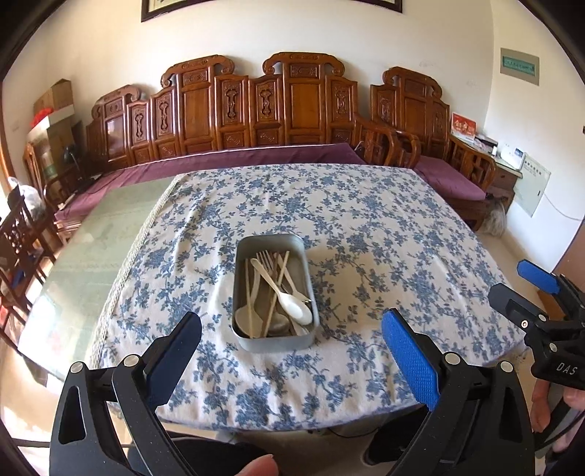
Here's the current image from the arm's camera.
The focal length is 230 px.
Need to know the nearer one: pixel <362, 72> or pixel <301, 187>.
pixel <301, 187>

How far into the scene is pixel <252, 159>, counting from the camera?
113.0 centimetres

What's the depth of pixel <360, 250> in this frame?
47.4 centimetres

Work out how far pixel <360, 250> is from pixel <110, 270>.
59.6 centimetres

